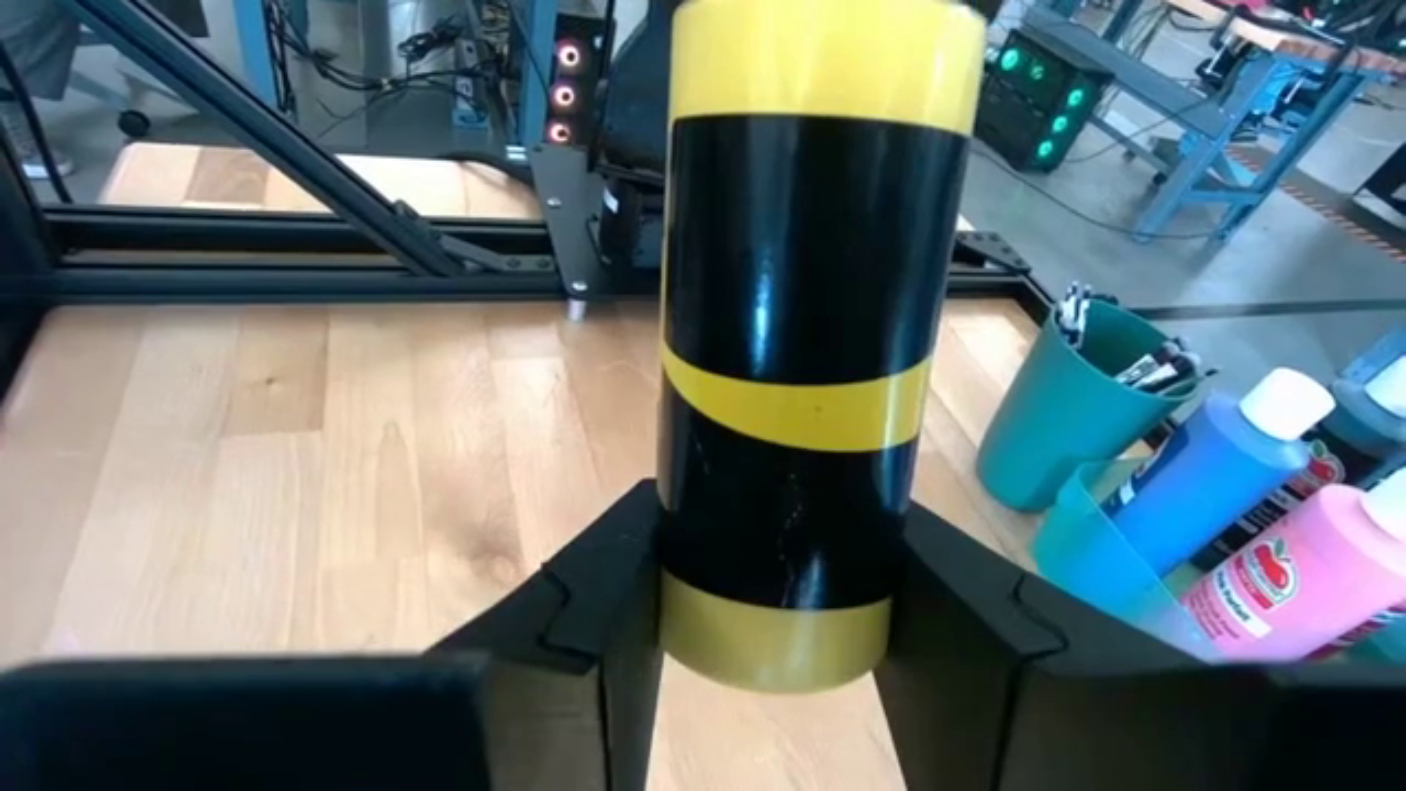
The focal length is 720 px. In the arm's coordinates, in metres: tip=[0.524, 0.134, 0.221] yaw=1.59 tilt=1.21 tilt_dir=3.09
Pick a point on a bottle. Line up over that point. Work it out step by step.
Bottle: at (811, 330)
Spot straight below the gripper: (768, 513)
Offset right in the image ≈ -0.007 m (as if seen from straight overhead; perspective puts the point's pixel right of the landing spot)
Offset up in the image ≈ -0.010 m (as if seen from straight overhead; perspective puts the point's pixel above the landing spot)
Image right, in the arm's axes = (cos(yaw), sin(yaw)) = (cos(1.59), sin(1.59)) = (-0.019, 1.000)
Image up, in the arm's axes = (-sin(yaw), cos(yaw)) = (-1.000, -0.019)
Move = offset right · image right + offset up · image up = -0.007 · (-0.019, 1.000) + (-0.010) · (-1.000, -0.019) = (0.010, -0.007) m
Target = tip + move = (0.524, 0.134) + (0.010, -0.007) = (0.534, 0.127) m
Distance to move = √(0.010² + (-0.007)²) = 0.012 m
Lined up before the move (within 0.02 m)? 0.012 < 0.02, so yes
